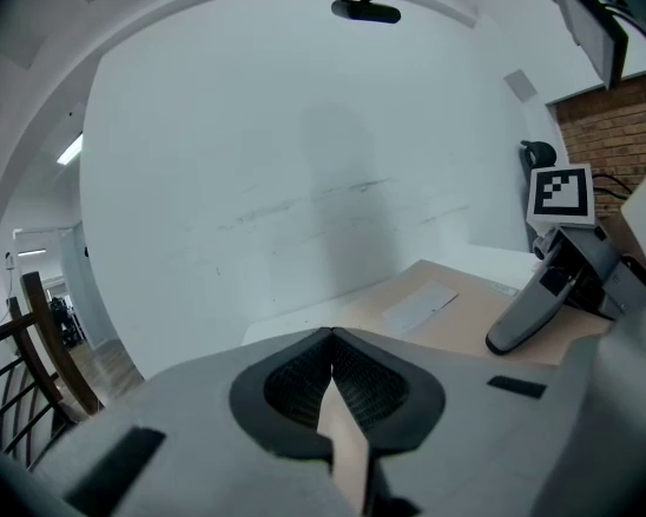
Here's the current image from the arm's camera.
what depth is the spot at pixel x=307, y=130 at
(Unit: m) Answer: Approximately 0.419 m.
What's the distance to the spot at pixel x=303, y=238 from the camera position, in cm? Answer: Approximately 46.9 cm.
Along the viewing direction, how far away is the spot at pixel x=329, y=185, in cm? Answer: Approximately 45.5 cm.
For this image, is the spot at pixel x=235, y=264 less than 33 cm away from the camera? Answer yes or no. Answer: No.
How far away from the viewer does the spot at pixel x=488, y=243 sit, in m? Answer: Approximately 0.591 m.
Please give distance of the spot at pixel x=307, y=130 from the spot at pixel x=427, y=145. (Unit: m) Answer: Approximately 0.404 m.
